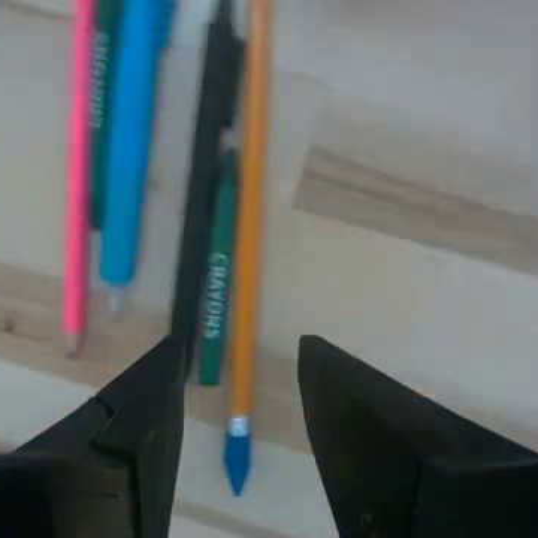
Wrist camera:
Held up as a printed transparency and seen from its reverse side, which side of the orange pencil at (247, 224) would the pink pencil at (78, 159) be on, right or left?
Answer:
right
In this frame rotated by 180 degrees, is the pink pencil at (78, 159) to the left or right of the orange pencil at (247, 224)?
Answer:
right
